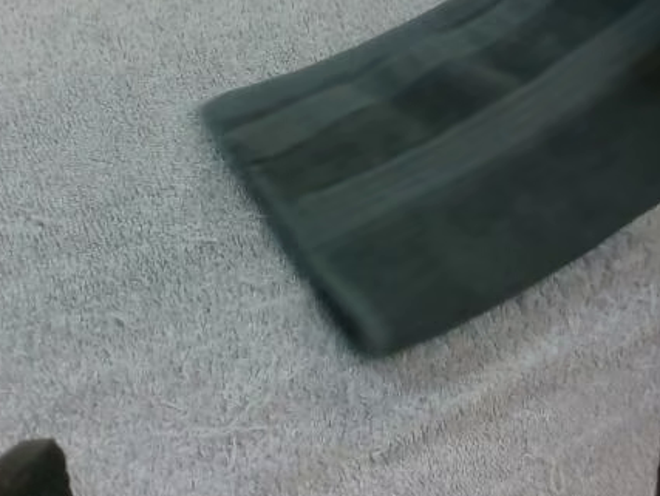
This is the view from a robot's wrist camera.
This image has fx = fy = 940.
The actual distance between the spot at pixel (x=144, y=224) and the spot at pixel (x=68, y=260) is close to 3.4 centimetres.
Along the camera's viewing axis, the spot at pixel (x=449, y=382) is 39.3 centimetres out.
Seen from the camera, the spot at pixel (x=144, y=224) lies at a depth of 38.3 centimetres.
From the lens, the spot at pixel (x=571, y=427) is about 40.2 centimetres away.
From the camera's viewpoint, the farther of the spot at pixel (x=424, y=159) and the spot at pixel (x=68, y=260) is the spot at pixel (x=424, y=159).
